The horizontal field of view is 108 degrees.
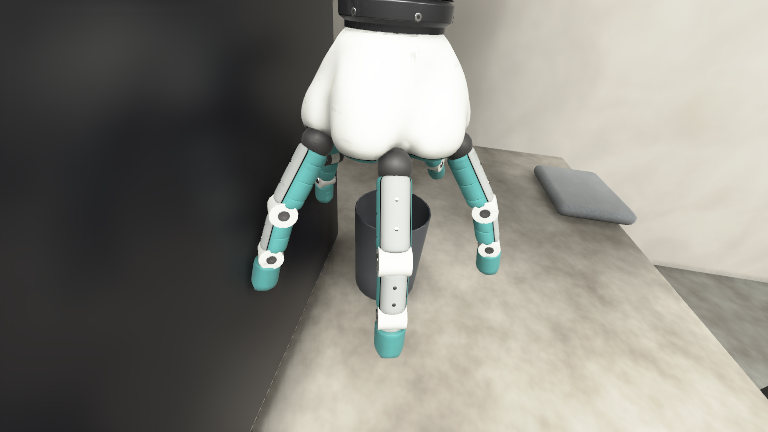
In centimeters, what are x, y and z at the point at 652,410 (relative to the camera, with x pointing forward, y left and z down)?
(31.0, -29.7, 21.5)

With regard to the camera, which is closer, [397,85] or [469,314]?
[397,85]

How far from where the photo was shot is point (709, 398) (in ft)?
1.067

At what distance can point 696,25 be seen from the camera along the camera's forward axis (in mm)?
1119

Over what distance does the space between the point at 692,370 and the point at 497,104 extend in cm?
130.0

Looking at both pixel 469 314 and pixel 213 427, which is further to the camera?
pixel 469 314

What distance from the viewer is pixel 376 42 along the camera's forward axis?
13.1cm

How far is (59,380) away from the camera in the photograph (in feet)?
0.292

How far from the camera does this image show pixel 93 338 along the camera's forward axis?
0.319ft

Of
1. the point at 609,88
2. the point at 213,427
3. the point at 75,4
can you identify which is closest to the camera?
the point at 75,4

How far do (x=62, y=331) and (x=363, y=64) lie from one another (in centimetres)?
14.7

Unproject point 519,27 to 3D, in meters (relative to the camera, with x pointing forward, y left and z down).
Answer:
(1.208, -0.583, -0.811)

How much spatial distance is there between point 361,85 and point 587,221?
650 mm

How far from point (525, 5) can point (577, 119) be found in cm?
58.4

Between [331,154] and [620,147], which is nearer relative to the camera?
[331,154]

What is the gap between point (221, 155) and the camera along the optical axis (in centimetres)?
14.7

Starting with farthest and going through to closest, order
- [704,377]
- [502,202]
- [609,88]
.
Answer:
[609,88]
[502,202]
[704,377]

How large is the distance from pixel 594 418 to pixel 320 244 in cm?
35.8

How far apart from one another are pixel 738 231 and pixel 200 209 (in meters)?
2.559

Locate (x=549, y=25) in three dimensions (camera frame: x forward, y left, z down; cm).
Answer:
(118.9, -70.1, -80.7)

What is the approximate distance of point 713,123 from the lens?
51.41 inches

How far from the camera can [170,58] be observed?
0.110 metres

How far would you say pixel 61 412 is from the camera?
0.091m
